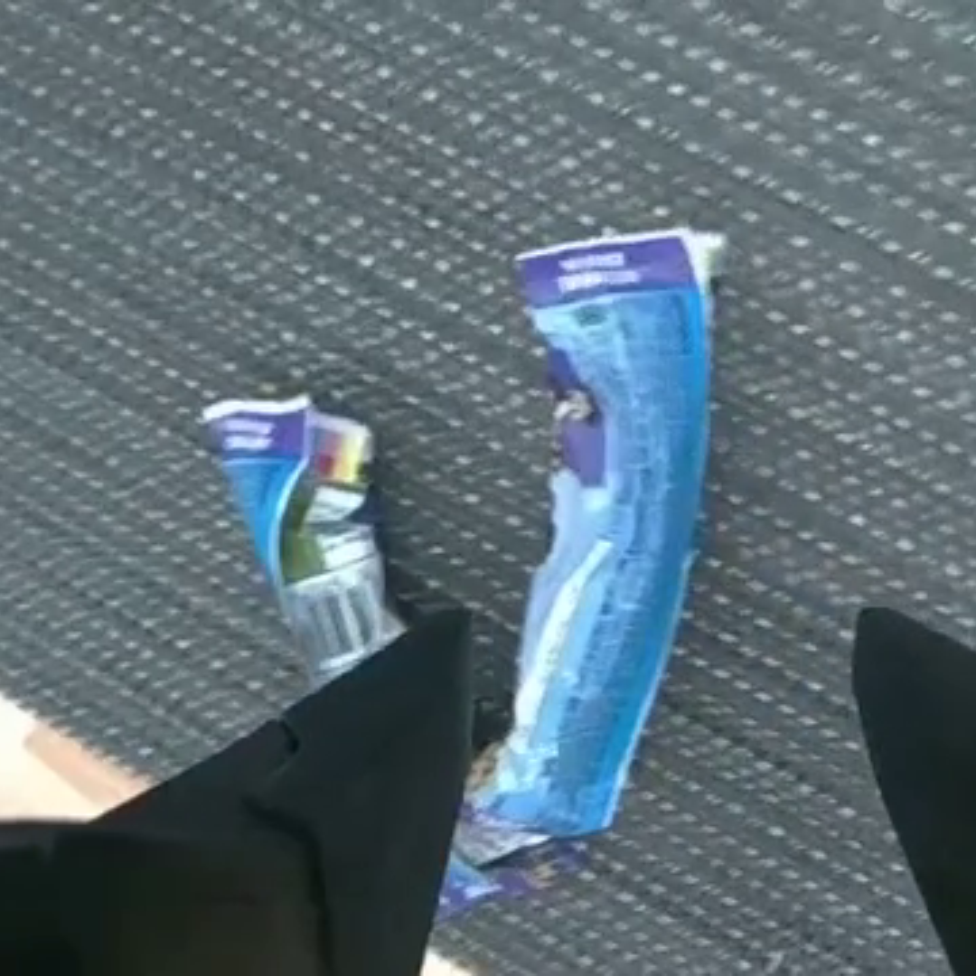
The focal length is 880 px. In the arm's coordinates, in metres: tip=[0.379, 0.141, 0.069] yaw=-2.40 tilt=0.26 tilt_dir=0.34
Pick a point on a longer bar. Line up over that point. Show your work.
Longer bar: at (608, 530)
Spot straight below the gripper: (723, 491)
Offset right in the image ~ -0.018 m
Offset up in the image ~ 0.000 m
Image right, in the arm's axes = (cos(yaw), sin(yaw)) = (cos(-2.40), sin(-2.40)) = (-0.737, -0.675)
Image up, in the arm's axes = (-sin(yaw), cos(yaw)) = (0.675, -0.737)
Move = offset right * image right + offset up * image up = -0.018 * (-0.737, -0.675) + 0.000 * (0.675, -0.737) = (0.013, 0.012) m
Target = tip + move = (0.379, 0.141) + (0.013, 0.012) = (0.392, 0.153) m
Distance to move = sqrt(0.013**2 + 0.012**2) = 0.018 m
Lined up already (within 0.02 m)? 0.018 < 0.02, so yes
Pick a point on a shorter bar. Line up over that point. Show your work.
Shorter bar: at (305, 530)
Spot straight below the gripper: (723, 491)
Offset right in the image ~ -0.080 m
Offset up in the image ~ -0.006 m
Image right, in the arm's axes = (cos(yaw), sin(yaw)) = (cos(-2.40), sin(-2.40)) = (-0.737, -0.675)
Image up, in the arm's axes = (-sin(yaw), cos(yaw)) = (0.675, -0.737)
Move = offset right * image right + offset up * image up = -0.080 * (-0.737, -0.675) + (-0.006) * (0.675, -0.737) = (0.055, 0.058) m
Target = tip + move = (0.379, 0.141) + (0.055, 0.058) = (0.434, 0.199) m
Distance to move = sqrt(0.055**2 + 0.058**2) = 0.080 m
Lined up already (within 0.02 m)? 0.080 >= 0.02, so no
